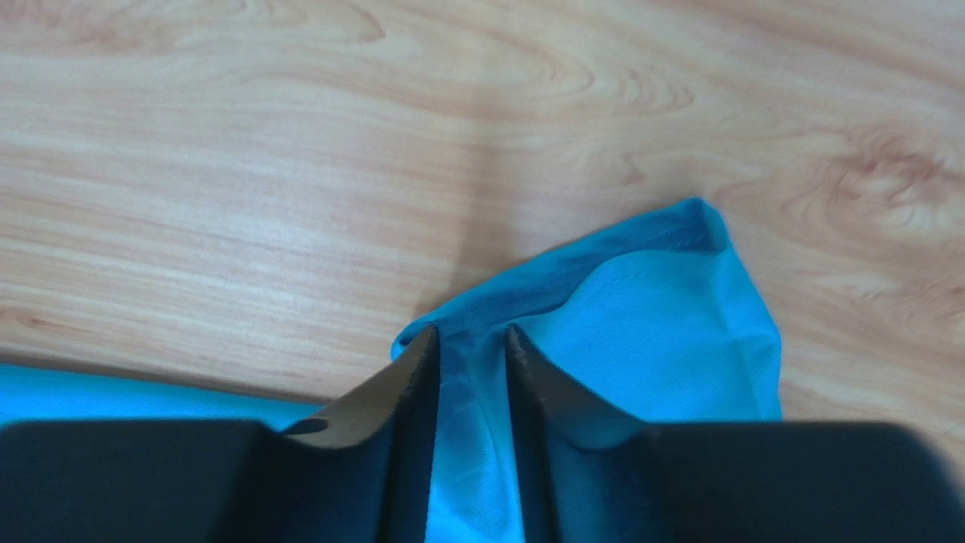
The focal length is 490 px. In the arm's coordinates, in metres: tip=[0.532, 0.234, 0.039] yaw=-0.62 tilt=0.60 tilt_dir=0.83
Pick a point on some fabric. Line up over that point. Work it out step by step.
Fabric: at (635, 302)
Spot straight below the gripper: (472, 314)
Gap right in the image ≈ 0.053 m
Gap up in the image ≈ 0.003 m
Image right, in the arm's axes = (cos(yaw), sin(yaw)) = (cos(-0.62), sin(-0.62)) = (0.814, -0.581)
Image up, in the arm's axes = (-sin(yaw), cos(yaw)) = (0.581, 0.814)
Move = gap right × image right + gap up × image up = 0.053 × (0.814, -0.581) + 0.003 × (0.581, 0.814) = (0.045, -0.028) m
Target = tip + move = (0.532, 0.234) + (0.045, -0.028) = (0.577, 0.206) m
Distance to move = √(0.045² + (-0.028)²) = 0.053 m
Lined up before the move (within 0.02 m)? 0.053 ≥ 0.02, so no
